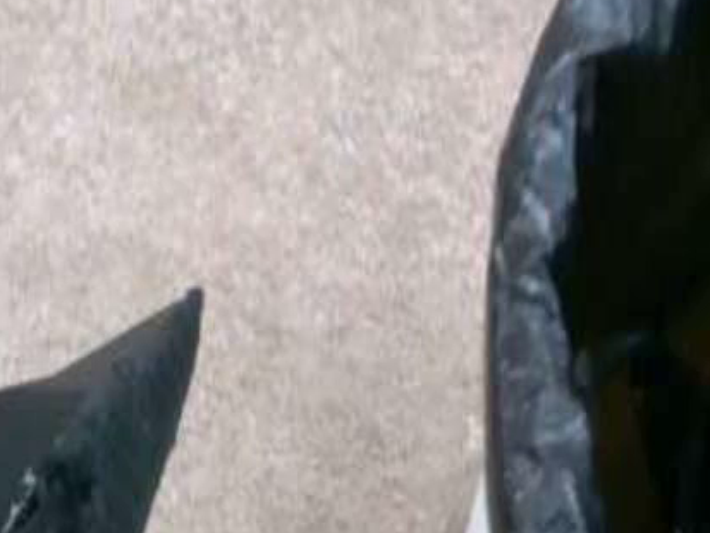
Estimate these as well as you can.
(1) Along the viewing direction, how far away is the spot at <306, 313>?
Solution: 42.7 cm.
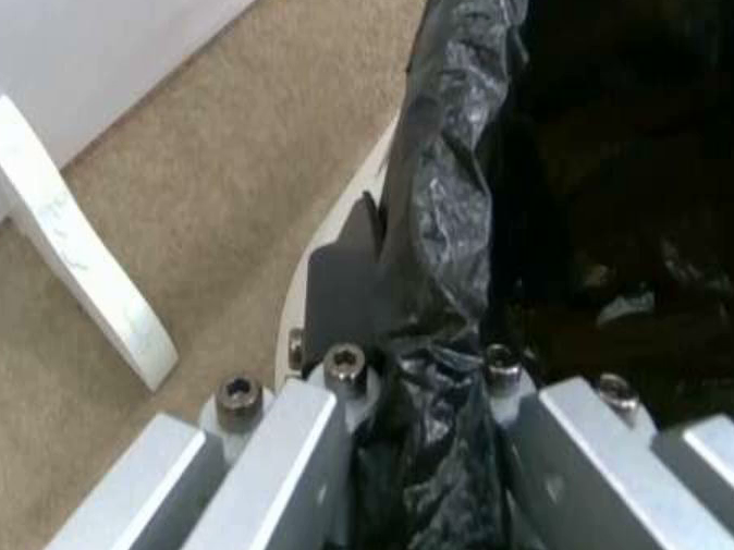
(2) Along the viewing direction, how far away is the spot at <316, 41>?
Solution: 47.5 cm.
